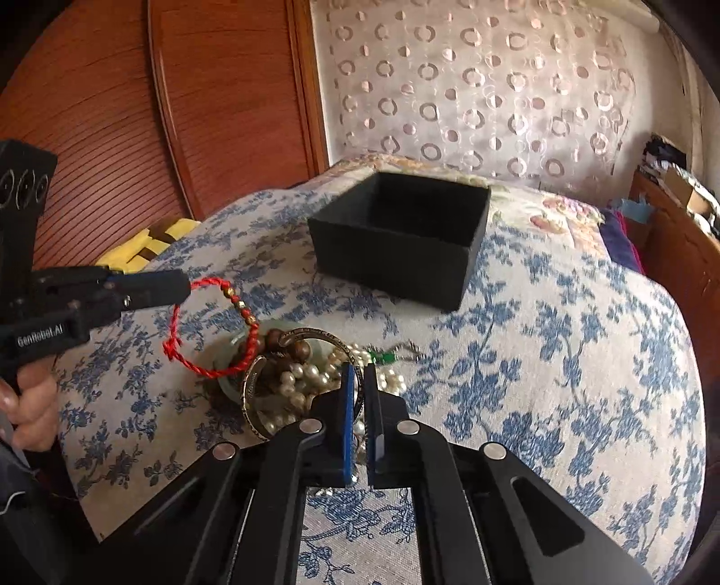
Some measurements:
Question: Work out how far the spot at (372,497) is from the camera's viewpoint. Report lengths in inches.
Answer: That's 4.6 in.

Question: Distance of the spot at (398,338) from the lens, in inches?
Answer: 7.5 in or so.

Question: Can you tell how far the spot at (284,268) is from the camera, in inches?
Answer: Roughly 10.4 in.

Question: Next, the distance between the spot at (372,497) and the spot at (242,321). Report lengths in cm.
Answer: That's roughly 16.6 cm.

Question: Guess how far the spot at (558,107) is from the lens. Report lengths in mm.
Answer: Close to 1115 mm.

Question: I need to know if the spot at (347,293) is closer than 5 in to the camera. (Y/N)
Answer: N.

